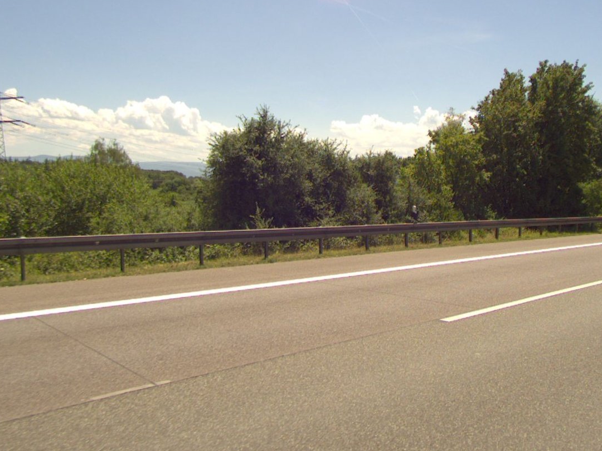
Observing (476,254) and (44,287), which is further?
(476,254)

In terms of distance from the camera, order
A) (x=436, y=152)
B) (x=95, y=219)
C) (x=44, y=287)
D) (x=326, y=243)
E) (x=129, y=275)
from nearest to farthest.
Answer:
(x=44, y=287)
(x=129, y=275)
(x=95, y=219)
(x=326, y=243)
(x=436, y=152)

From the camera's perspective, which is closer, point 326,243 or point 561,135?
point 326,243

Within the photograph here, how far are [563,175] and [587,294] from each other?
2804 centimetres

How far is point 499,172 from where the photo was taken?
31093 millimetres

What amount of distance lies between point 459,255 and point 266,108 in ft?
27.8

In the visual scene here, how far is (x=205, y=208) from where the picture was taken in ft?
68.3

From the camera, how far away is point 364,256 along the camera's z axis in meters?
14.6

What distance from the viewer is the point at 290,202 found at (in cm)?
1936

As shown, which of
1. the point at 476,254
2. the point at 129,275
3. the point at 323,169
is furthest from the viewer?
the point at 323,169

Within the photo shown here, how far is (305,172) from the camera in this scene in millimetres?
20587

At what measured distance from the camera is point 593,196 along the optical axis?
3873 cm

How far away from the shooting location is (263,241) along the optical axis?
55.6 feet

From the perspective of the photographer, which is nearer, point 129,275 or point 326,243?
point 129,275

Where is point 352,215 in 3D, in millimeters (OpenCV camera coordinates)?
(1959, -381, 21229)

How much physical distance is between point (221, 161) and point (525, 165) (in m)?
19.8

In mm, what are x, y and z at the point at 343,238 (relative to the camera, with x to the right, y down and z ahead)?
(1430, 403, 18807)

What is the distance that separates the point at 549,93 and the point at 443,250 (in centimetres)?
2011

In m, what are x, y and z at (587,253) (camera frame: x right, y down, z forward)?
(8.00, 0.76, 15.36)

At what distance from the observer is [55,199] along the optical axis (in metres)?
24.3

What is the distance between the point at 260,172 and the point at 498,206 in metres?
21.5

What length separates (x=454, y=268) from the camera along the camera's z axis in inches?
478

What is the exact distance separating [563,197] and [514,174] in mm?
4273
